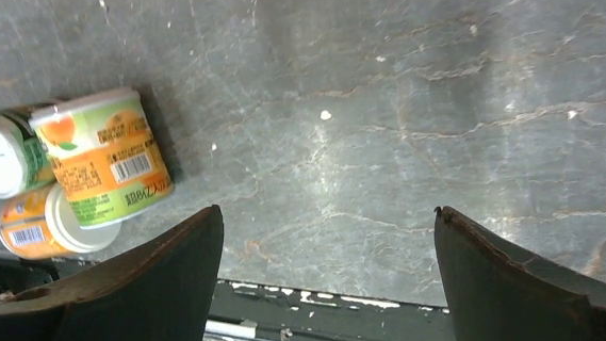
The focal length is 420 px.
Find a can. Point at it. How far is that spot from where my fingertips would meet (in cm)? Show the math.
Where the fingertips would meet: at (327, 221), depth ≈ 14.9 cm
Can: at (105, 161), depth ≈ 28.5 cm
Forward = object depth − fingertip depth = 28.5 − 14.9 = 13.6 cm
Right of the fingertips ≈ -15.4 cm
Down from the fingertips ≈ -2.5 cm
Straight-line distance = √(forward² + right² + down²) = √(13.6² + (-15.4)² + (-2.5)²) = 20.7 cm
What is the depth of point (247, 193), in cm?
33.7
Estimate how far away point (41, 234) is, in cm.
32.9
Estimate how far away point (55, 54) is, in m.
0.34
